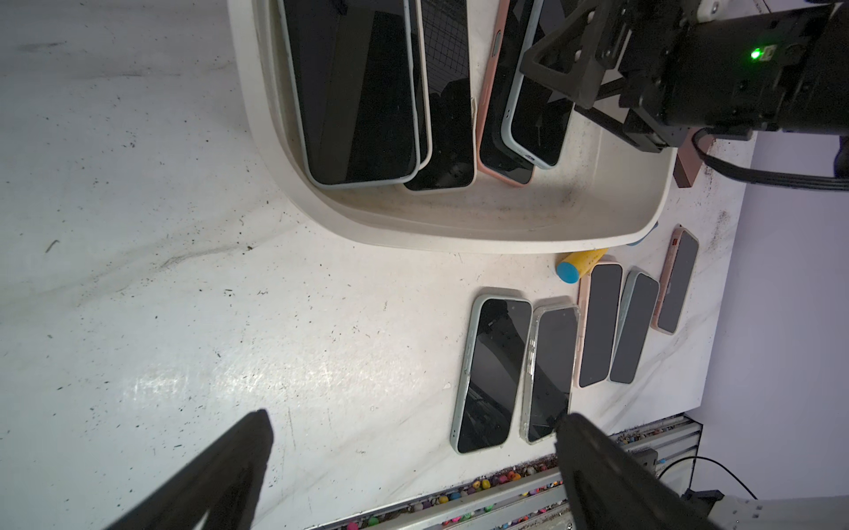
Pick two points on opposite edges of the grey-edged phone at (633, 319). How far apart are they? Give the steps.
True span ≈ 15.2 cm
Endpoints: (617, 382), (645, 273)
Span in pixels = √((645 - 617)² + (382 - 273)²) = 113 px
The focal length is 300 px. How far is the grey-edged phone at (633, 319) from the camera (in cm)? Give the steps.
Distance from the camera = focal length · true span / span in pixels = 300 · 15.2 / 113 = 40.4 cm
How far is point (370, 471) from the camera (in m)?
0.258
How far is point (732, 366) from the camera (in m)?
0.600
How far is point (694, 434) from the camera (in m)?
0.622
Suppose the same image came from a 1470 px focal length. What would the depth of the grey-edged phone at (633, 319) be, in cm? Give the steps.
Distance from the camera = focal length · true span / span in pixels = 1470 · 15.2 / 113 = 197.7 cm
